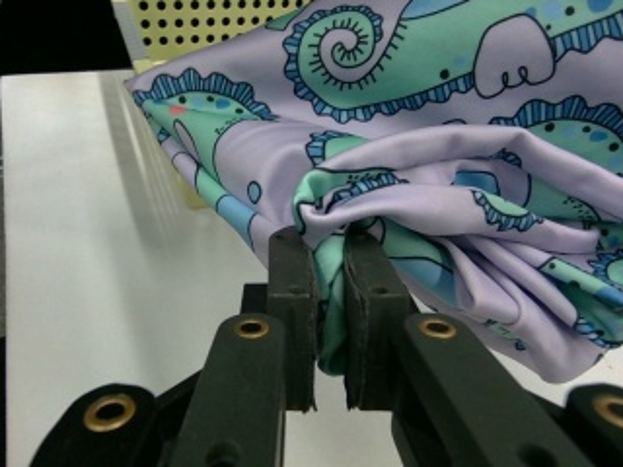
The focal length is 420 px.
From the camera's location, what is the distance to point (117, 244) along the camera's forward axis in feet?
0.845

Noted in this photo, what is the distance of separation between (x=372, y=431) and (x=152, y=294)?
14.1 centimetres

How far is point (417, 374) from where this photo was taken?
2.51 inches

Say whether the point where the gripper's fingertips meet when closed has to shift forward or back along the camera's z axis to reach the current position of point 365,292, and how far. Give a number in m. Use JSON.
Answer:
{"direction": "back", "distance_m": 0.036}

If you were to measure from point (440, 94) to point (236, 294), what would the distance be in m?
0.171

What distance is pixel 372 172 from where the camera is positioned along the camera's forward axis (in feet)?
0.336

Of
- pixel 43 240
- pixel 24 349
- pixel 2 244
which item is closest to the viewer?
pixel 24 349

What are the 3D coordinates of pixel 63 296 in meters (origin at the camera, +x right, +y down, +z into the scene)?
(-0.139, 0.036, 0.228)

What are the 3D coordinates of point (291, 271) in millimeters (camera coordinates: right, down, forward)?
(-4, 8, 84)

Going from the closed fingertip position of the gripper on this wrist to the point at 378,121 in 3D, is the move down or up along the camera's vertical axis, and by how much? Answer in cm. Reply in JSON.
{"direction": "up", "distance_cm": 4.0}

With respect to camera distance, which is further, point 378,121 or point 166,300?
point 166,300

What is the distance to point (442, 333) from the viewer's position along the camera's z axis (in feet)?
0.223

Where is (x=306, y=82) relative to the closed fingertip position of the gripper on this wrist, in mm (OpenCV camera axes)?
(-3, -52, 14)

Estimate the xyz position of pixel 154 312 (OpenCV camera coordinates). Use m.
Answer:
(-0.089, 0.044, 0.233)

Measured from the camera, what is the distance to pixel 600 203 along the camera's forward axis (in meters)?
0.103

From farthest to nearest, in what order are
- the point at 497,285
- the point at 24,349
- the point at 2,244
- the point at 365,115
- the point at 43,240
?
the point at 2,244
the point at 43,240
the point at 24,349
the point at 365,115
the point at 497,285

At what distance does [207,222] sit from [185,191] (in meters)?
0.029

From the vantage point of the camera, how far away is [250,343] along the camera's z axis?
0.212 feet

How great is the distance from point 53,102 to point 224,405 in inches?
14.43

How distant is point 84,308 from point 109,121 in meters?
0.172

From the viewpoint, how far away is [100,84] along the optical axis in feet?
1.176

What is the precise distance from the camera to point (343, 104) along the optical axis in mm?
127

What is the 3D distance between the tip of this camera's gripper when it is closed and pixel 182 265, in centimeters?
16.5

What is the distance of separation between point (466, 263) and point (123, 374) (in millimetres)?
182

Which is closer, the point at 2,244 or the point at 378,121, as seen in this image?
the point at 378,121

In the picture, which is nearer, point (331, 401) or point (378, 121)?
point (378, 121)

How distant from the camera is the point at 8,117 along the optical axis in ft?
1.017
